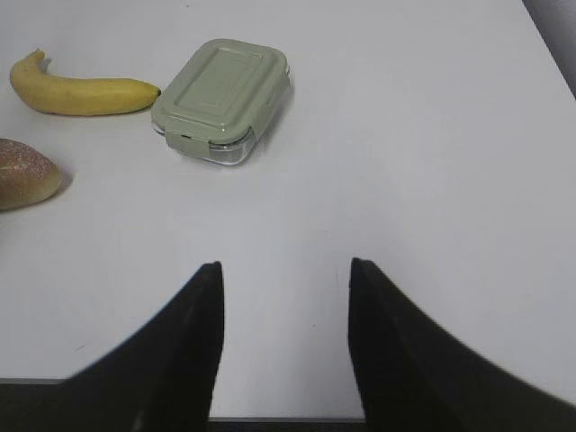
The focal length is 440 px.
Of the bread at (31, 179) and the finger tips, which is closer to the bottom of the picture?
the finger tips
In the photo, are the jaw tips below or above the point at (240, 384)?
above
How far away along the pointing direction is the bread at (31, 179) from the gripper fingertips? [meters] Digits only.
0.278
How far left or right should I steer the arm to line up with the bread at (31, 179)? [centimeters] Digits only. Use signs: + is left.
22.4
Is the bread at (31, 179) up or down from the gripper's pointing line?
down
